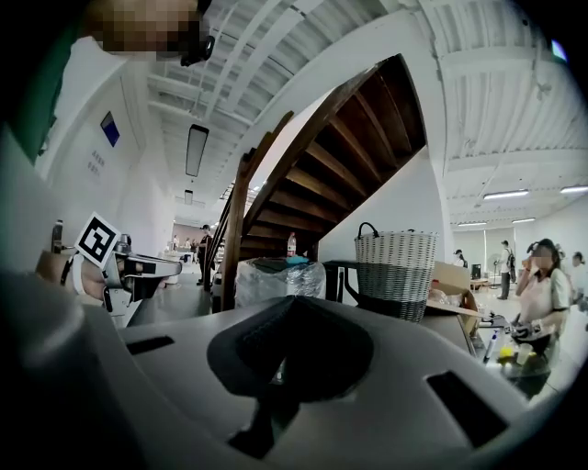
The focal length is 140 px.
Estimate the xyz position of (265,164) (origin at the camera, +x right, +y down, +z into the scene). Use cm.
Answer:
(-30.9, -68.2, 135.5)

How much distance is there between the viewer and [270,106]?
96.4 centimetres

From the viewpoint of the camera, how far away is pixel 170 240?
3.96m

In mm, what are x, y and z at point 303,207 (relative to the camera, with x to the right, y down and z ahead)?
(96, -265, 1590)

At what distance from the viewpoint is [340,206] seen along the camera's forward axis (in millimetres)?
1751

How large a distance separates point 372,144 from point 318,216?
1032mm

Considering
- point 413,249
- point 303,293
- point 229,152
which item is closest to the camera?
point 413,249

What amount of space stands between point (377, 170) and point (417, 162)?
22.60 inches

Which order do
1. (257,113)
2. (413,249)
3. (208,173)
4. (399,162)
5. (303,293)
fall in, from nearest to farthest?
(413,249), (303,293), (257,113), (399,162), (208,173)

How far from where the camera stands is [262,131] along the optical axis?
1282 mm

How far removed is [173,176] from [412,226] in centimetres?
439.2

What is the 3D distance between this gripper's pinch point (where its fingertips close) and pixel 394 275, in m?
0.56

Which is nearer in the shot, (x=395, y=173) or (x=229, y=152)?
(x=395, y=173)

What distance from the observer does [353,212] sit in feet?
6.17

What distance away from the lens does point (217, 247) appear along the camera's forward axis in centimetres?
222.5

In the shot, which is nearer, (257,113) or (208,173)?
(257,113)

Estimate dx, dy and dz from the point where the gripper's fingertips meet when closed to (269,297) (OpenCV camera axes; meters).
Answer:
(-0.161, 0.393, 0.730)

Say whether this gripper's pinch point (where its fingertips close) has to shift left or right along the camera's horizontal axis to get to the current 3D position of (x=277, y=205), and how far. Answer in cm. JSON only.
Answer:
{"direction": "left", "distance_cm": 19.1}

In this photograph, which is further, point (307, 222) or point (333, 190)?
point (307, 222)

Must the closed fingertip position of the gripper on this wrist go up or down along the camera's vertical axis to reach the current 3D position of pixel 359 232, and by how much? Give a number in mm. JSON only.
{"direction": "up", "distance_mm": 37}

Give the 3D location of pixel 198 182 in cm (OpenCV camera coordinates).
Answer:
(-223.5, -110.1, 272.7)

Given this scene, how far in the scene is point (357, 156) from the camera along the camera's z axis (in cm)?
119.3

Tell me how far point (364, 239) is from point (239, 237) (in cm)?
133.4

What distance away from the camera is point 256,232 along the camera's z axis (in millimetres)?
1669

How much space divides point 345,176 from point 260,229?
117.7 cm

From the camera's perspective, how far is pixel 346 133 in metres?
1.00

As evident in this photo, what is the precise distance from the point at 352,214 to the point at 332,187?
22.41 inches
